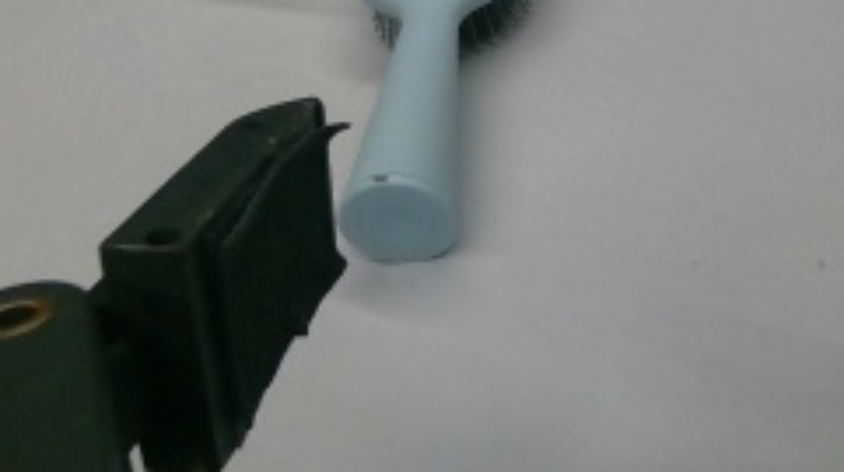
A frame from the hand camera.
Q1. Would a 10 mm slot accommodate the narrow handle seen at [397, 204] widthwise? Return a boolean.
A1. false

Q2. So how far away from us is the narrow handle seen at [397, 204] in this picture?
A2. 192 mm

